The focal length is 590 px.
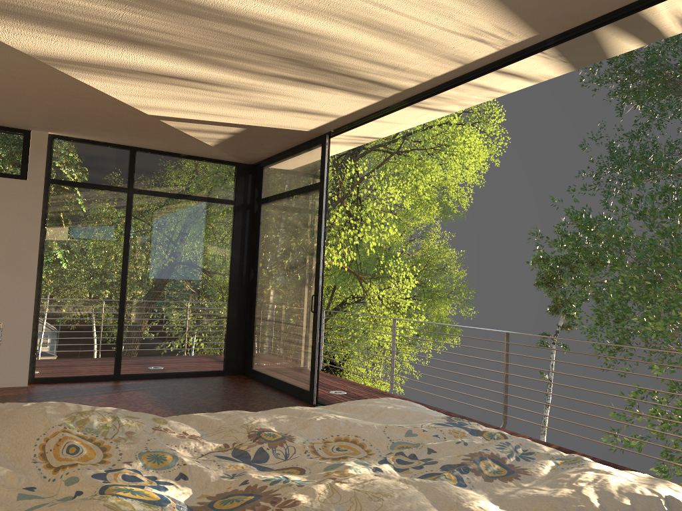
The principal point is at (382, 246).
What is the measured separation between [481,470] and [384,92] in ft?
9.81

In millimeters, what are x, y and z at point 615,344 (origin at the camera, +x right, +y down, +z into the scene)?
(1554, 657, 3930)

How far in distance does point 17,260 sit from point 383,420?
4877mm

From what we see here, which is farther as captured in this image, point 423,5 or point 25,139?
point 25,139

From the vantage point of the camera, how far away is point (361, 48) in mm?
3109

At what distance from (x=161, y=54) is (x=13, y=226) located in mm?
3702

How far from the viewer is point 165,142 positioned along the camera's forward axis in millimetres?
5699

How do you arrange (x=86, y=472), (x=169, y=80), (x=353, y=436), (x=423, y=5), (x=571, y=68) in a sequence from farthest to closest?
(x=571, y=68), (x=169, y=80), (x=423, y=5), (x=353, y=436), (x=86, y=472)

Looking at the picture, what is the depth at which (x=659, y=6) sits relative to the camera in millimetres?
2893

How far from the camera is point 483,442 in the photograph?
6.25 feet

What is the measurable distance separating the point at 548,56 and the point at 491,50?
0.48 m

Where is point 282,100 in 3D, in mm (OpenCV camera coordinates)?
(-687, -1015, 4073)

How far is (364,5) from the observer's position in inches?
100

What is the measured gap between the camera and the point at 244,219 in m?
6.96

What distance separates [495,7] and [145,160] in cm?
482

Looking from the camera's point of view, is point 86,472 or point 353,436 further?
point 353,436

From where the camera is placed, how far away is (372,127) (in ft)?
17.8

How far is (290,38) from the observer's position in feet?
9.40

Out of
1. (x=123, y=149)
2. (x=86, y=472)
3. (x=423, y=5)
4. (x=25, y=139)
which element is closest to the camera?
(x=86, y=472)

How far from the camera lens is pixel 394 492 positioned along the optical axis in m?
1.33

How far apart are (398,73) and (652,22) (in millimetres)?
1441

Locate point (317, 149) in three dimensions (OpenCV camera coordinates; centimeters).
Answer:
(-62, -93, 561)
